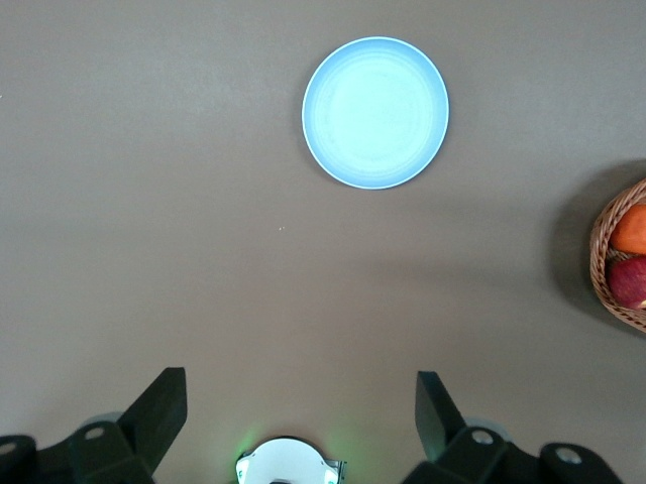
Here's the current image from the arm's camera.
Prompt: Who is nearer to the camera, point (x=112, y=417) or the red apple near (x=628, y=282)?
(1) point (x=112, y=417)
(2) the red apple near (x=628, y=282)
Response: (2) the red apple near (x=628, y=282)

Prompt: Say the depth of the blue plate near (x=377, y=112).
(1) 119.7cm
(2) 54.7cm
(3) 11.4cm
(4) 25.0cm
Response: (2) 54.7cm

Prompt: Depth to point (x=469, y=398), please.
(1) 259.0cm
(2) 509.5cm
(3) 131.7cm
(4) 66.9cm
Response: (4) 66.9cm

